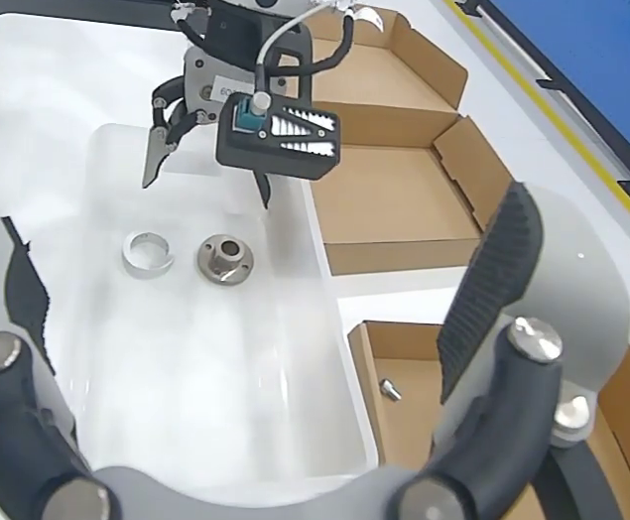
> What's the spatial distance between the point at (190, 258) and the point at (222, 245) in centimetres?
3.2 centimeters
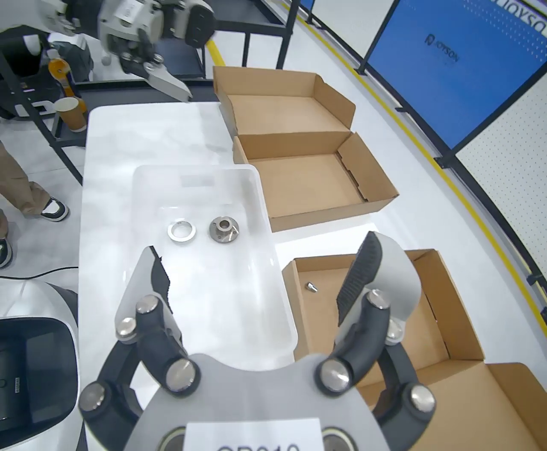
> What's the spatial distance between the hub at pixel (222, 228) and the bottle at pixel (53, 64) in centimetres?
78.0 centimeters
